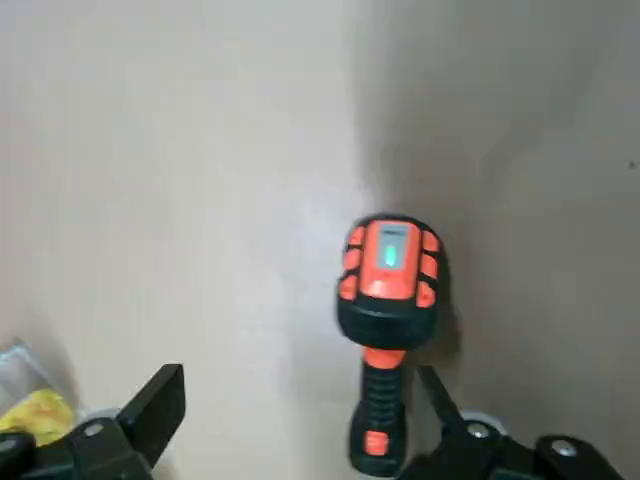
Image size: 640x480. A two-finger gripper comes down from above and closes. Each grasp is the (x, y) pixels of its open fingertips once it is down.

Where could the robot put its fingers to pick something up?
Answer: [[327, 281], [451, 293]]

